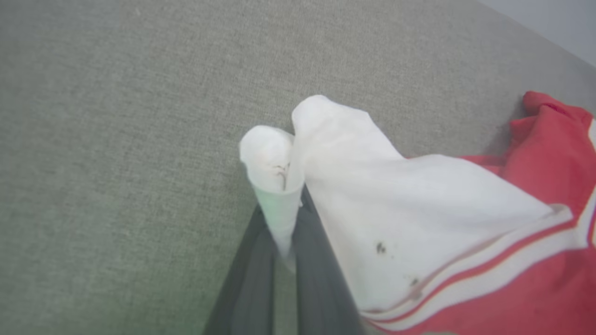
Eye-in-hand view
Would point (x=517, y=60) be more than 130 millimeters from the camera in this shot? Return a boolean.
true
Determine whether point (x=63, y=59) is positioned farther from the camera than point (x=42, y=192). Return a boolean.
true
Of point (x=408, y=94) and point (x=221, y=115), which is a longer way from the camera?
point (x=408, y=94)
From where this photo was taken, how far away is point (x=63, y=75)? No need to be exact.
123 millimeters
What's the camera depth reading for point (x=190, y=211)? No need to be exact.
115 millimeters
